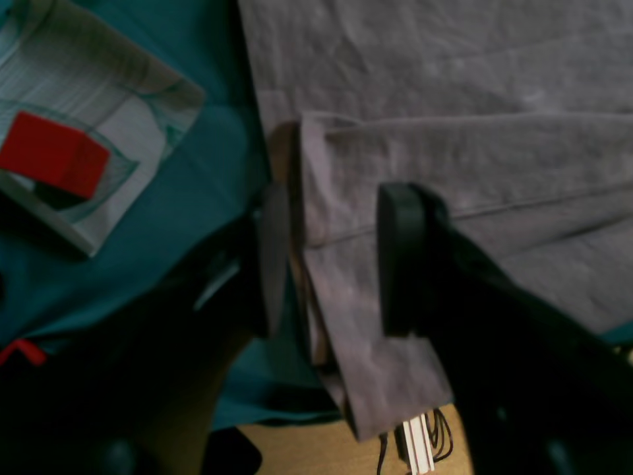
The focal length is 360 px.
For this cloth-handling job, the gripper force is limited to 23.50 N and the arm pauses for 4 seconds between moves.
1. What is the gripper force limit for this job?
The gripper force limit is 23.50 N.
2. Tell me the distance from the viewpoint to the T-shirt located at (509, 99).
Maybe 21.9 centimetres.
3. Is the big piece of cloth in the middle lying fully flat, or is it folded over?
Partly folded over
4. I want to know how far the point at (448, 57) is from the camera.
I'd estimate 22.1 centimetres.
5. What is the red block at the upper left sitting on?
It is sitting on a pale, printed item that looks like a booklet or flat box.
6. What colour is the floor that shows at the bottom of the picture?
The floor is a light wood brown.
